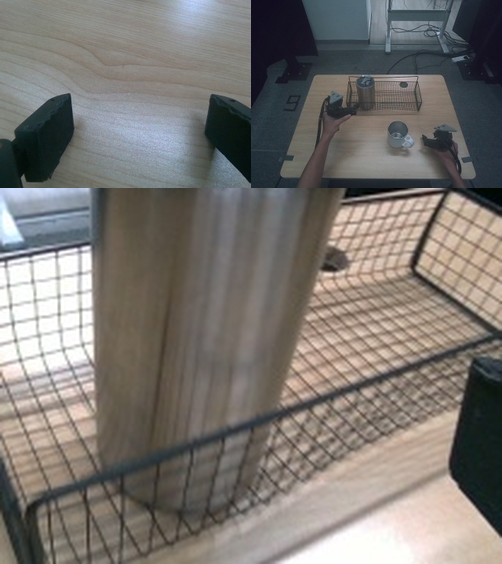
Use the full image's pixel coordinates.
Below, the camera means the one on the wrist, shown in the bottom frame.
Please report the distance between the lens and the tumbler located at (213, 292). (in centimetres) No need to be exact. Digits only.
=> 17
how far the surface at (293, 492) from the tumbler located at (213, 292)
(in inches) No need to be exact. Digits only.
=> 6
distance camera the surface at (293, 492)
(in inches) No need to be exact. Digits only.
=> 11
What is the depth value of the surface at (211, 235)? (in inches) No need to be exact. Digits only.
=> 6
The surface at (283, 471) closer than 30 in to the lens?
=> Yes
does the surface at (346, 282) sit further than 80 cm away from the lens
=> No
